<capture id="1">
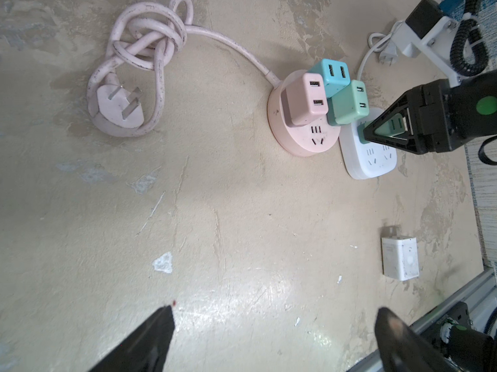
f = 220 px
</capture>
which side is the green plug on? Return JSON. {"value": "right"}
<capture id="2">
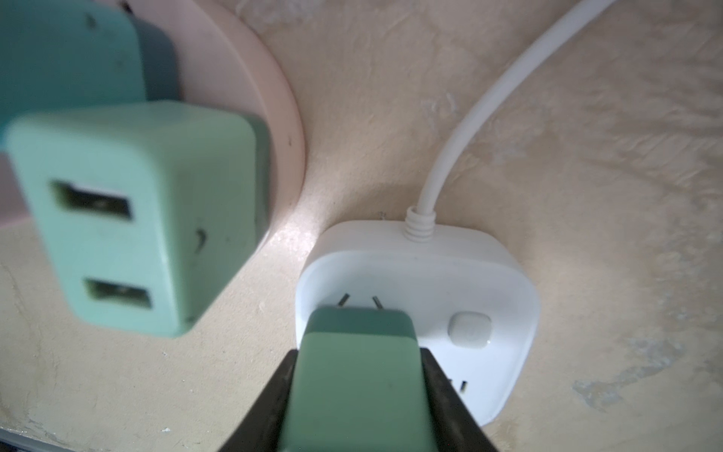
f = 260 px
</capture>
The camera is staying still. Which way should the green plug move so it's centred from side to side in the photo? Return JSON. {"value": "right"}
